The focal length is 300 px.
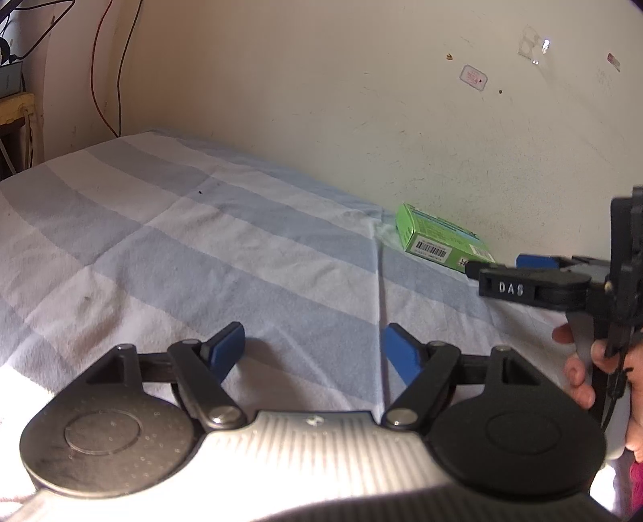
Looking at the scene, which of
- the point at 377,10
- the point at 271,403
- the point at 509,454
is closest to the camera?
the point at 509,454

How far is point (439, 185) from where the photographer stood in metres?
0.36

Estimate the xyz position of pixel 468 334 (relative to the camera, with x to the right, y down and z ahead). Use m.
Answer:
(0.130, 0.064, 0.220)

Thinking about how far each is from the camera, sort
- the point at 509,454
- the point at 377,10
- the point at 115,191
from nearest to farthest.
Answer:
the point at 509,454 → the point at 115,191 → the point at 377,10

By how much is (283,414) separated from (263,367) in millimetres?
93

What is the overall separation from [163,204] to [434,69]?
0.34 meters

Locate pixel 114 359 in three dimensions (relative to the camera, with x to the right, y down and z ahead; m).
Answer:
(-0.064, 0.033, 0.078)

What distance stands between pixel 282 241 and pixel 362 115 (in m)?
0.21

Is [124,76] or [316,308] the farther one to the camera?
[124,76]

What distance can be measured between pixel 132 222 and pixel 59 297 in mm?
91

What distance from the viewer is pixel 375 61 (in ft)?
0.99

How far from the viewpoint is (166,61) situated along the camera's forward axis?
347 mm

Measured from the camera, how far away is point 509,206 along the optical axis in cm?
34.8

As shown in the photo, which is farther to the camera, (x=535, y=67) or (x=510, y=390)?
(x=535, y=67)

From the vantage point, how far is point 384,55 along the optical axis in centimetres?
29.5

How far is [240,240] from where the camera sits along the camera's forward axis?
230 mm

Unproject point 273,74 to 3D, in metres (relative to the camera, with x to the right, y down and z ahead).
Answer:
(-0.052, -0.242, 0.337)

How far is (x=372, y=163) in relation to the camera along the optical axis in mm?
373

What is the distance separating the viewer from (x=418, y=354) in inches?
4.05

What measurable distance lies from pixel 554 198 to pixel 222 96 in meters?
0.50

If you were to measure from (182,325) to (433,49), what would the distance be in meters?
0.38

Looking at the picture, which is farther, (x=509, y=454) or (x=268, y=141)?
(x=268, y=141)

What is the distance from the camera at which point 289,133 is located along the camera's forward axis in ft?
1.24
